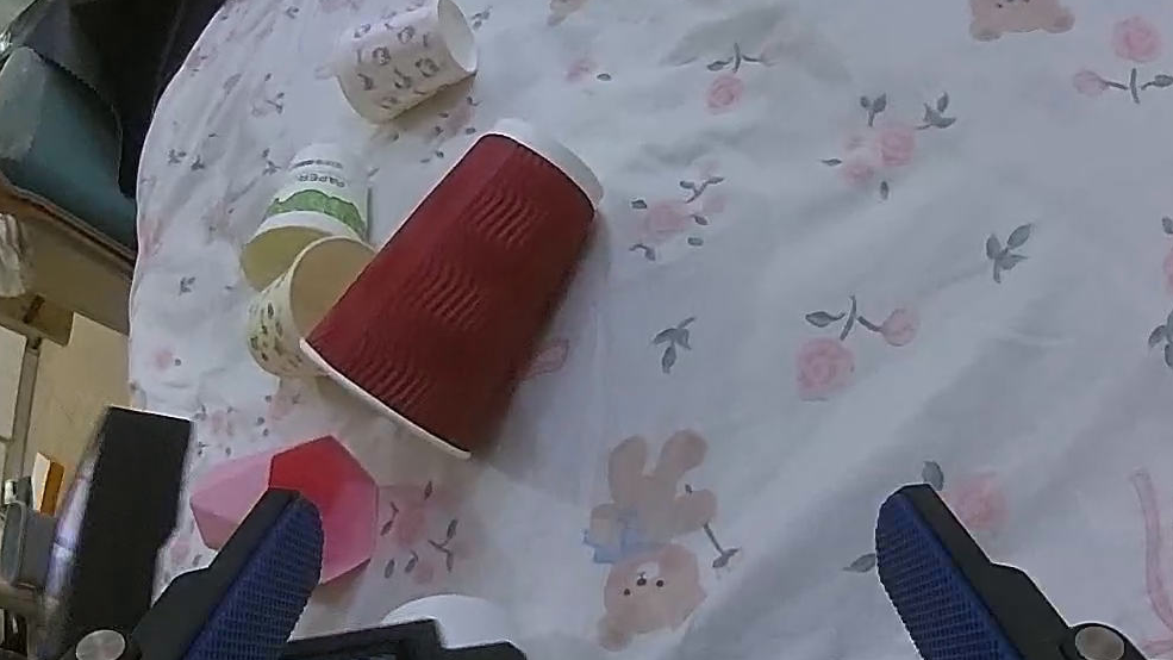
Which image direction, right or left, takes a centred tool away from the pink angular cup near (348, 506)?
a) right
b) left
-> a
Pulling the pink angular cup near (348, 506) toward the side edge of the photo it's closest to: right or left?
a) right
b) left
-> b
